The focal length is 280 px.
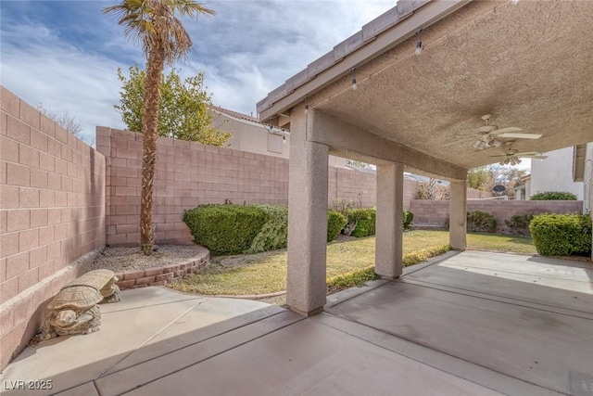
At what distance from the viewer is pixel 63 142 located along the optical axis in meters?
4.67

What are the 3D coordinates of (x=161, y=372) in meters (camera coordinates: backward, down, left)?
(-2.91, 1.84, 1.42)

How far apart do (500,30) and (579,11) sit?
2.00 ft

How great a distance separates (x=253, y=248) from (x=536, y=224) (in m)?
9.93

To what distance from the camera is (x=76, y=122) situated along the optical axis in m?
19.7

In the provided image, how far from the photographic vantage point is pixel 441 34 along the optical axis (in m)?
2.96

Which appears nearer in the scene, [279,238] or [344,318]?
[344,318]

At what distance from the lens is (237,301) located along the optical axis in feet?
16.1

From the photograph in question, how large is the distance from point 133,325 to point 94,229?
10.9 feet

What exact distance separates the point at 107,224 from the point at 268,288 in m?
4.70

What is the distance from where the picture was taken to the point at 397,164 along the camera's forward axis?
21.0ft

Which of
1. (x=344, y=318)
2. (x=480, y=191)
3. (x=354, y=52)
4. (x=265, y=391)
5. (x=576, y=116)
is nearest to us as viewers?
(x=265, y=391)

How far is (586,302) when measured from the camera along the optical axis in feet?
16.6

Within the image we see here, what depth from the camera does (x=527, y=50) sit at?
3129 mm

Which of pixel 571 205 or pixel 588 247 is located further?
pixel 571 205

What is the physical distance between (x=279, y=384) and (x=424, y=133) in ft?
17.5

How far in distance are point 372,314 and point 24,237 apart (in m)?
4.91

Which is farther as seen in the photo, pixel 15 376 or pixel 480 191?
pixel 480 191

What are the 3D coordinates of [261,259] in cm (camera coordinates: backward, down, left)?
(-840, 186, 106)

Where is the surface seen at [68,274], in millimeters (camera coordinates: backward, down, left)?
(-4430, 1220, 3668)

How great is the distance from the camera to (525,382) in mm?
2842

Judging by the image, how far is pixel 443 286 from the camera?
6.10 metres

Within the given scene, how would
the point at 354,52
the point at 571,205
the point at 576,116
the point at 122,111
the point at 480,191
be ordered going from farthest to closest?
the point at 480,191 > the point at 571,205 > the point at 122,111 > the point at 576,116 > the point at 354,52
